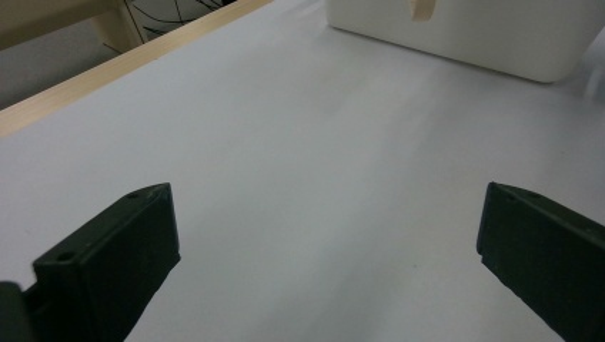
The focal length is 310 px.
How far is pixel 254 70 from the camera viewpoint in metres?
0.347

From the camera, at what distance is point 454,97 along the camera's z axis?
0.975 feet

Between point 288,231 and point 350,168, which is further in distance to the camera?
point 350,168

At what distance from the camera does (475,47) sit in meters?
0.308

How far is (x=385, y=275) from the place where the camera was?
0.611 feet

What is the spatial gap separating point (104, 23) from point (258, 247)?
2034 millimetres

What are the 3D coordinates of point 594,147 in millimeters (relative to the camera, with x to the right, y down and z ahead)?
(234, -19, 246)

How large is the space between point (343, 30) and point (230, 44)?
0.479ft

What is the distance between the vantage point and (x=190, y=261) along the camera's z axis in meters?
0.197

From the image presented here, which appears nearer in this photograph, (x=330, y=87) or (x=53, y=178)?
(x=53, y=178)

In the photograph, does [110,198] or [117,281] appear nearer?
[117,281]

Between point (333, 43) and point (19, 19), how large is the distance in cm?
148.8

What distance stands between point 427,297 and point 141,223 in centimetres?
16.2

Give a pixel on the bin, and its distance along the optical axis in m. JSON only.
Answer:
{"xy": [463, 34], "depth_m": 0.307}

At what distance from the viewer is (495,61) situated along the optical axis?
1.005 ft

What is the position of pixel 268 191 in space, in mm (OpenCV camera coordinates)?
(-25, 15, 232)

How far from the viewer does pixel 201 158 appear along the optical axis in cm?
25.8

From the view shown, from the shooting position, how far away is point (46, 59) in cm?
178.8
